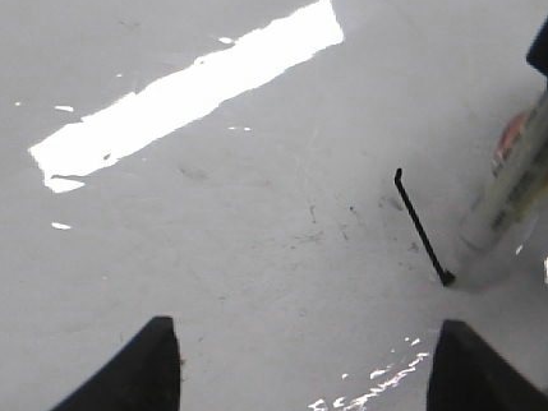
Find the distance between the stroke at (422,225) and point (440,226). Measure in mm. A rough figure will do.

8 mm

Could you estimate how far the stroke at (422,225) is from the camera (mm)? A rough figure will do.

259 mm

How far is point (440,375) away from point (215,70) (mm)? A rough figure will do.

190 mm

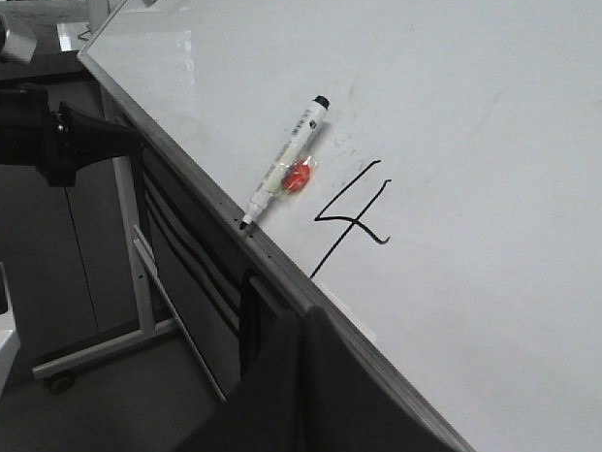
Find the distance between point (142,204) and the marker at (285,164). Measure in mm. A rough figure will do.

775 mm

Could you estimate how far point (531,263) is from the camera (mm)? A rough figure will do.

268 mm

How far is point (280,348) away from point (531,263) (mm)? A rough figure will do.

221 mm

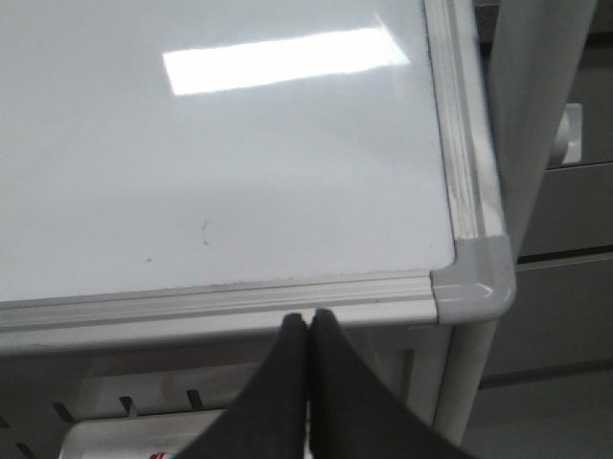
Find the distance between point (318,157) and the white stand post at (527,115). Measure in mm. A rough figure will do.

77 mm

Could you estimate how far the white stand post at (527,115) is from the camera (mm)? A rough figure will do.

167 mm

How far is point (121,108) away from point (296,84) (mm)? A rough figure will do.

71 mm

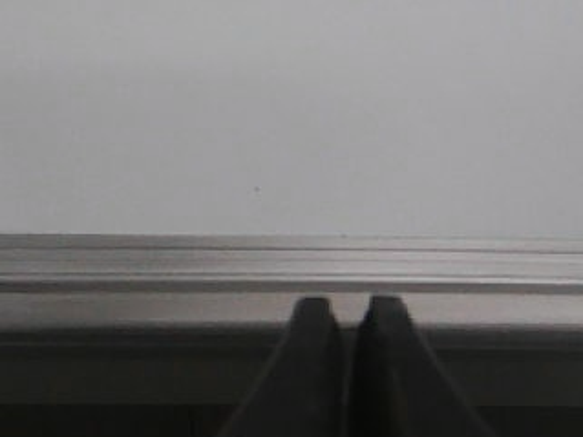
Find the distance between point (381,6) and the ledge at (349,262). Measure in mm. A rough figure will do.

55 mm

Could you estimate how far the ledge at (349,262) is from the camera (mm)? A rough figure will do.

186 mm

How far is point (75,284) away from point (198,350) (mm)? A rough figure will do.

28 mm

